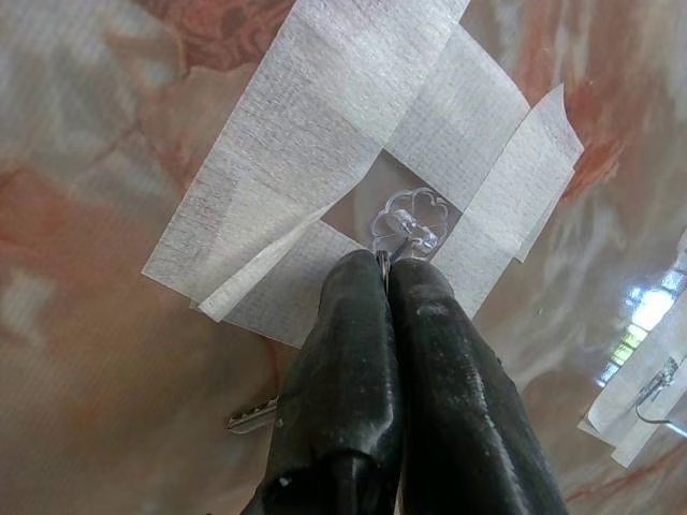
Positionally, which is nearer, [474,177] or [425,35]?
[425,35]

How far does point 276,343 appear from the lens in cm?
11.4

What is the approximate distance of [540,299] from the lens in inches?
6.42

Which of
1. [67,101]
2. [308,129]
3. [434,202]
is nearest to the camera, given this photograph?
[67,101]

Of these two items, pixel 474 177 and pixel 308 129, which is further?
pixel 474 177

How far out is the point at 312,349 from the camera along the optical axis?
73 mm

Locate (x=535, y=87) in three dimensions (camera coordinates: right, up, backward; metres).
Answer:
(0.055, 0.046, -0.120)

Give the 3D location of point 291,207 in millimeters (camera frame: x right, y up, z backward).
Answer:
(-11, 10, -100)

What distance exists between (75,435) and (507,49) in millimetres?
142

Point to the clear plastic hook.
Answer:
(405, 223)

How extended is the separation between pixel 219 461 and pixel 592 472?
0.735 ft

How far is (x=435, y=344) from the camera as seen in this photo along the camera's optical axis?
0.212 ft

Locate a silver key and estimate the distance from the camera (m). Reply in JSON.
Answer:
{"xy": [253, 416], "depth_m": 0.121}

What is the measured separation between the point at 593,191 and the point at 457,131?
71 mm

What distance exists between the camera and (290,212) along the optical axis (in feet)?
0.330

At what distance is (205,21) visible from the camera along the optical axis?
0.080 metres

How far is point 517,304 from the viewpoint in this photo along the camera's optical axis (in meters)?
0.157

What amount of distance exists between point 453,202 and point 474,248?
0.020m

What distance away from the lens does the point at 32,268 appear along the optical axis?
8.2 centimetres
